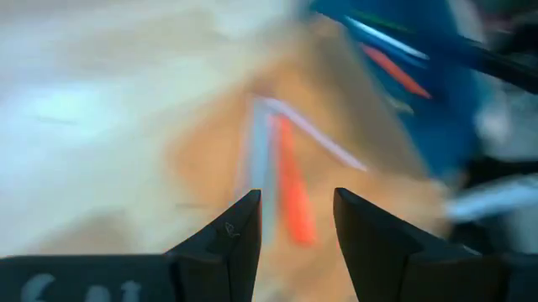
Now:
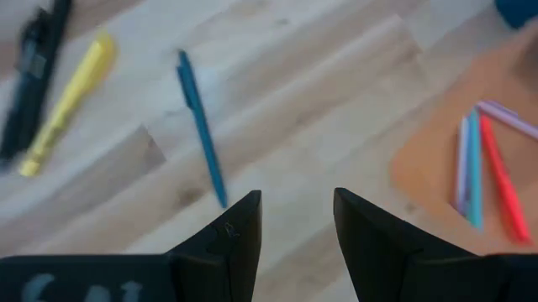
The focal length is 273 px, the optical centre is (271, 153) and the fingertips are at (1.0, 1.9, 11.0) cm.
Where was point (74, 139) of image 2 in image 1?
out of view
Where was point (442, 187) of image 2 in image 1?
[221, 185]
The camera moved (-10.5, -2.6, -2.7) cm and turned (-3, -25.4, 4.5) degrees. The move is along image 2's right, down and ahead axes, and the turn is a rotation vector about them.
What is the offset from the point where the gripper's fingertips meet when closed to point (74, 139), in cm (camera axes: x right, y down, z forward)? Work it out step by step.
Match in image 1: out of view, so can't triangulate
Estimated depth ≈ 23.2 cm
Right of the camera ≈ -17.0 cm
Down from the camera ≈ -1.2 cm
From the fingertips = (right, down, depth) - fingertips = (-17.0, -1.2, 23.2) - (1.0, 1.9, 11.0) = (-18.0, -3.1, 12.2) cm
Would the fingertips close on that exact spot? no
